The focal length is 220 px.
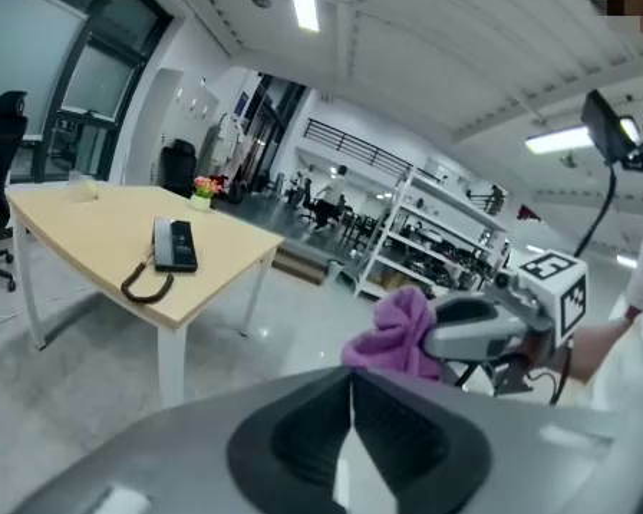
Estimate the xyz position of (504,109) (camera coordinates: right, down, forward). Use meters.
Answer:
(1.844, -1.576, 1.550)

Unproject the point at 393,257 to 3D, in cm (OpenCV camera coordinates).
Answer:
(99.2, 0.6, 286.7)

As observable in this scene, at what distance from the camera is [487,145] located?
2277 millimetres

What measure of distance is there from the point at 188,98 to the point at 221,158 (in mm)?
1433

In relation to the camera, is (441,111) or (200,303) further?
(441,111)

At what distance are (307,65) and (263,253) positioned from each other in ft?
9.969

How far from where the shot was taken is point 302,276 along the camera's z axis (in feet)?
9.059

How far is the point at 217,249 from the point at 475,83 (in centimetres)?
261.5

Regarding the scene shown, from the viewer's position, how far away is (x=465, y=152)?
262.9 cm

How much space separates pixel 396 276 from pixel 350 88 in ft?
8.866

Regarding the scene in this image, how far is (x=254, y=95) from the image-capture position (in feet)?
13.658

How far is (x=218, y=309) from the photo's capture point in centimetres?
154.9

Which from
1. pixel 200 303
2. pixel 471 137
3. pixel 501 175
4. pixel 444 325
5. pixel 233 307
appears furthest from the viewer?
pixel 501 175

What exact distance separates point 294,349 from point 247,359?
357mm

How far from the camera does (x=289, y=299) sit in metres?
2.115

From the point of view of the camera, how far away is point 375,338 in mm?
164

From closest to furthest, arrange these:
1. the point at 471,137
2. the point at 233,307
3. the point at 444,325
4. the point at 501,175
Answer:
the point at 444,325 → the point at 233,307 → the point at 471,137 → the point at 501,175

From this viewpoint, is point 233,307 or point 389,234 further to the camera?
point 389,234

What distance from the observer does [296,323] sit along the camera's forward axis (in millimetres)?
1762

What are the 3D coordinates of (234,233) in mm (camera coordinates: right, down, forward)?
(-424, -116, 1037)

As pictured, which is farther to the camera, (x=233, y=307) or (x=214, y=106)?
(x=214, y=106)

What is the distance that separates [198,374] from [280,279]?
1.549 m

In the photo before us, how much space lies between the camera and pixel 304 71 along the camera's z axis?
2557 mm
